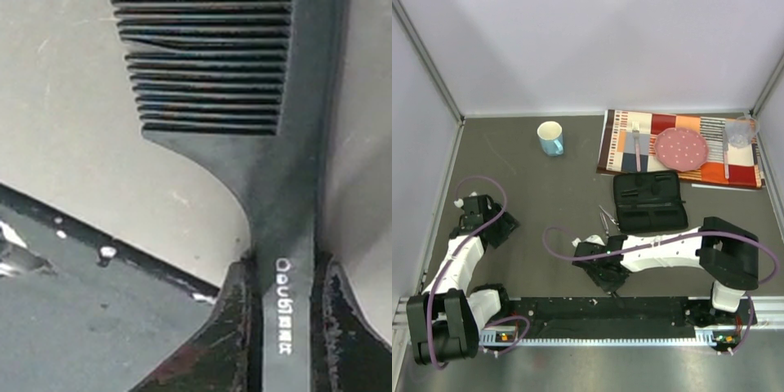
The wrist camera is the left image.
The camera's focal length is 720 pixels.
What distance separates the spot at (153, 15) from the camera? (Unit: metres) 0.113 metres
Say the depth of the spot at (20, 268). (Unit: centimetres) 15.8 centimetres
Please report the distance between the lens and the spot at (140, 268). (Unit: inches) 6.1 inches
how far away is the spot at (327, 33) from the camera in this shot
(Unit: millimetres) 109 millimetres
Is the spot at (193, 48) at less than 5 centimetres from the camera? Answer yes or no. no
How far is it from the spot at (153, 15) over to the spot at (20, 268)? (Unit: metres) 0.069 metres
